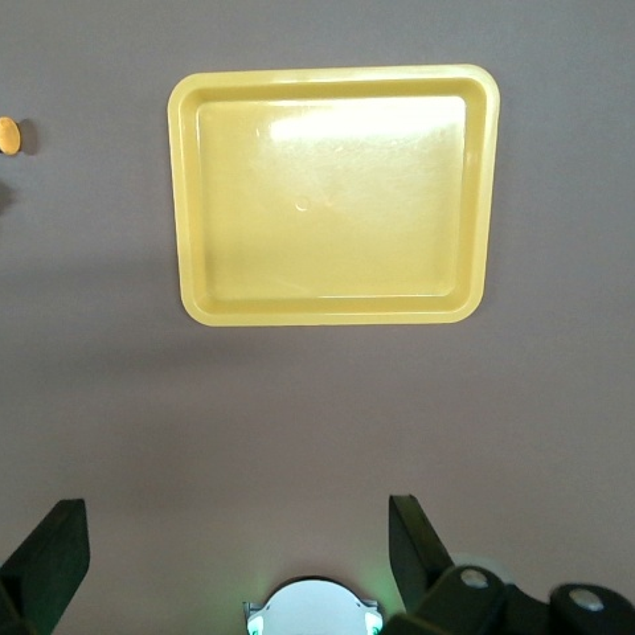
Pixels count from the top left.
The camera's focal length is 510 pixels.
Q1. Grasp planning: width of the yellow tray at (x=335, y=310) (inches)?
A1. About 13.1 inches.

